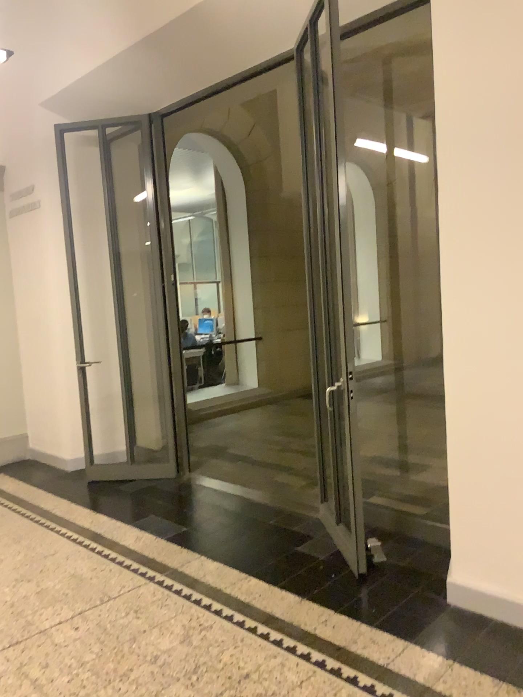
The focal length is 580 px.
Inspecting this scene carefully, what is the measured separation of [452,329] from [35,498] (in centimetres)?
354

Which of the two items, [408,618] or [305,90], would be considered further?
[305,90]

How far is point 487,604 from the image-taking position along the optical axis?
266 centimetres

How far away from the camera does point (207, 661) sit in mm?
2441

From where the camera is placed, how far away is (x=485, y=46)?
2.46 m

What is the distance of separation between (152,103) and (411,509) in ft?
12.3

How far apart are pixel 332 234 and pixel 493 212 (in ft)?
2.59

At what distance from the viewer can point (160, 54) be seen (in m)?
4.27

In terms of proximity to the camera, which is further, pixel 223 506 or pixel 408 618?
pixel 223 506

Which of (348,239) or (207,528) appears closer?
(348,239)

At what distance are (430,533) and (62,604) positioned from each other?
6.96ft

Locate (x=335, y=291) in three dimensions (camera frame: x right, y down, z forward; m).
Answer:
(0.39, -0.26, 3.00)

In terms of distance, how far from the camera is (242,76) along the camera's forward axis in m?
4.16

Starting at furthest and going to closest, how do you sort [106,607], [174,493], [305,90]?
[174,493] > [305,90] > [106,607]

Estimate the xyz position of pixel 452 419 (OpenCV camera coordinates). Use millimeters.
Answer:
(899, 368, 2713)

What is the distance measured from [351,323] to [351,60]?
205 centimetres

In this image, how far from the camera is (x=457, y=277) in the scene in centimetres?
262

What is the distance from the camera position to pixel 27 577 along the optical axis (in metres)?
3.30

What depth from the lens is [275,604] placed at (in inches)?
112

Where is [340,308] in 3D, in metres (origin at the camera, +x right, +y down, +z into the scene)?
(0.42, -0.17, 3.02)

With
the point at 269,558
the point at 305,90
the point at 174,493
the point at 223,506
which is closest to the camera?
the point at 269,558

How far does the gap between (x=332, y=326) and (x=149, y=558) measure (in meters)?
1.76

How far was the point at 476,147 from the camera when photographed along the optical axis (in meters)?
2.52
